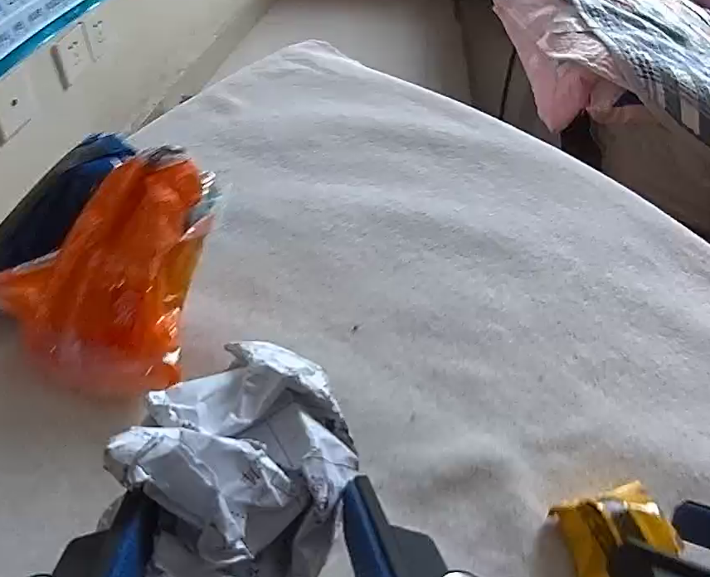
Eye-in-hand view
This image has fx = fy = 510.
Of the two, the spot at pixel (660, 165) and the spot at pixel (675, 401), which one is farther back?
Answer:
The spot at pixel (660, 165).
How much further from the lens than the spot at pixel (201, 462) is the spot at pixel (648, 212) in centimeters?
Answer:
25.4cm.
Please tell me the depth of the spot at pixel (341, 452) as seen from the camera. Use centimeters.
Answer:
11.8cm.
What's the distance from my viewpoint to the spot at pixel (265, 198) in centimeters?
Answer:
30.5cm.
What's the depth of the spot at pixel (196, 211) in this frame in centimeters?
Answer:
23.7cm.
need distance the spot at pixel (648, 212) to the spot at pixel (265, 198)
Use centimeters.
Answer:
29.0cm.
